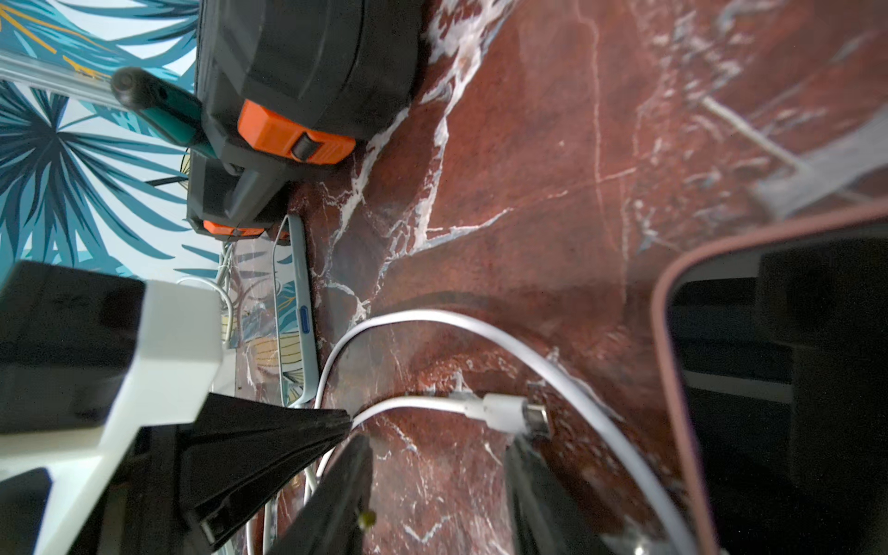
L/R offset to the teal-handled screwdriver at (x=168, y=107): left 14.6 centimeters
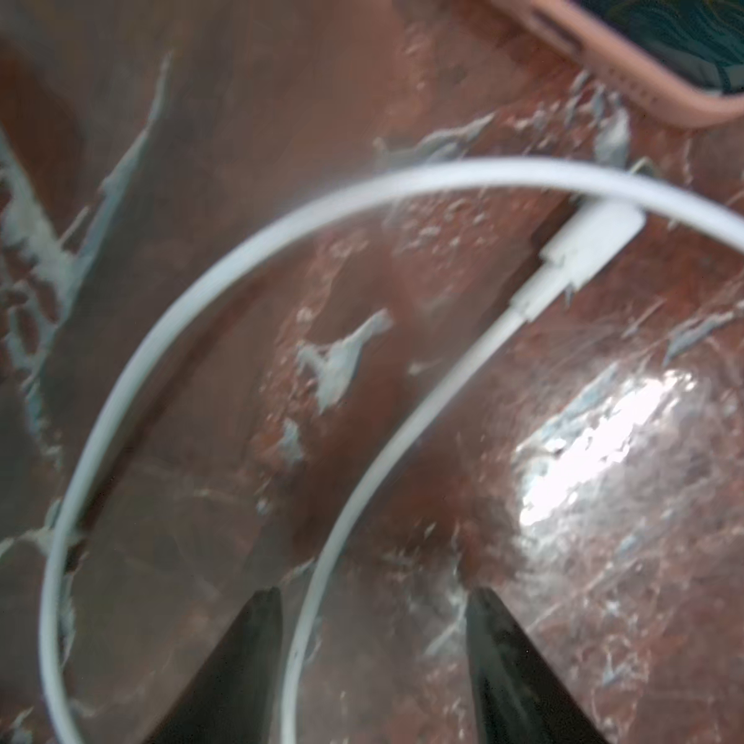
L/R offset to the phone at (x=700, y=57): right 5.4 centimeters
